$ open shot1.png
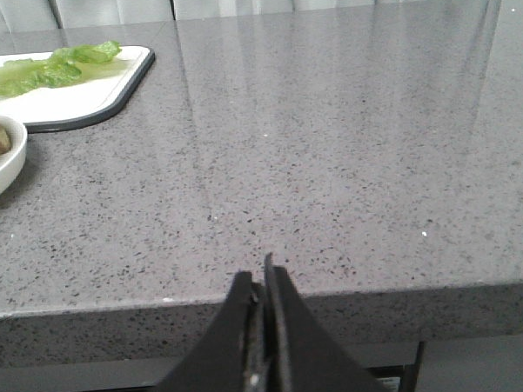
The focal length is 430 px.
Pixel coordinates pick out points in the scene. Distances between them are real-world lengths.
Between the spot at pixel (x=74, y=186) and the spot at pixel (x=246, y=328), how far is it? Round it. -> Straight line: 24 centimeters.
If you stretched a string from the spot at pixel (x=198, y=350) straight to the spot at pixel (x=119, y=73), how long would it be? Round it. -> Roughly 45 centimeters.
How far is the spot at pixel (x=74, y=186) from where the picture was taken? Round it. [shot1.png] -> It's roughly 29 centimeters from the lens.
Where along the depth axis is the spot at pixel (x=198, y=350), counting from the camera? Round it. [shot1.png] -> The spot at pixel (x=198, y=350) sits about 8 centimeters away.
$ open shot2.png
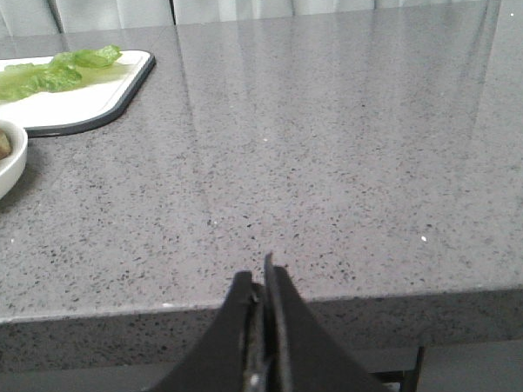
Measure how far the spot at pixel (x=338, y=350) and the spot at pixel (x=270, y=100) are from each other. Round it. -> That's roughly 35 centimeters.
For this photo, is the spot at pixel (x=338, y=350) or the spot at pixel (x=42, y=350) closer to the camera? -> That's the spot at pixel (x=338, y=350).
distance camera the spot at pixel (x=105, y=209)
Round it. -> The camera is 26 centimeters from the spot at pixel (x=105, y=209).
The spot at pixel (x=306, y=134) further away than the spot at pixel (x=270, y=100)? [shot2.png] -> No
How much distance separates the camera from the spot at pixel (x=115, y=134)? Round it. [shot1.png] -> 35 centimeters from the camera.
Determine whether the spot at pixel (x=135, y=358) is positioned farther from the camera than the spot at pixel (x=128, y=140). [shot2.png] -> No
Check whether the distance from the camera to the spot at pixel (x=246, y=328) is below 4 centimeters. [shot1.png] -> No
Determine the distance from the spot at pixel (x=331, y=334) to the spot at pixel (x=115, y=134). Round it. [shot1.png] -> Roughly 24 centimeters in a straight line.
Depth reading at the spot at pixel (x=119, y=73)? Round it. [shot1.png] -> It's 47 centimeters away.
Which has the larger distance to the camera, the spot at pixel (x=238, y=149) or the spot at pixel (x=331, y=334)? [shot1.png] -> The spot at pixel (x=238, y=149) is farther.
